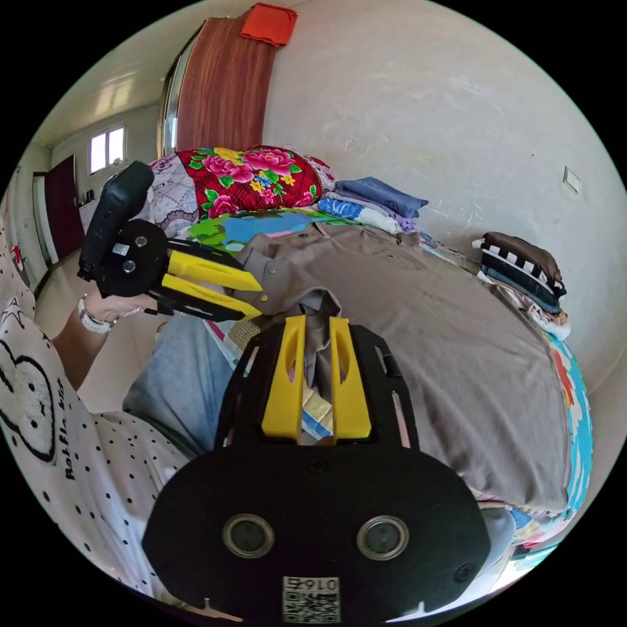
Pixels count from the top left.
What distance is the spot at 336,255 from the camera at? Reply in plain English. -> Somewhere near 18.8 inches.
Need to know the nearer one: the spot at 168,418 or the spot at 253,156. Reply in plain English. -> Should be the spot at 168,418.
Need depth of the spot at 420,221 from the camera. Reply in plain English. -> The camera is 37.6 inches from the spot at 420,221.
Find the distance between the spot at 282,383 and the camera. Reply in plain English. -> I'd say 2.9 inches.
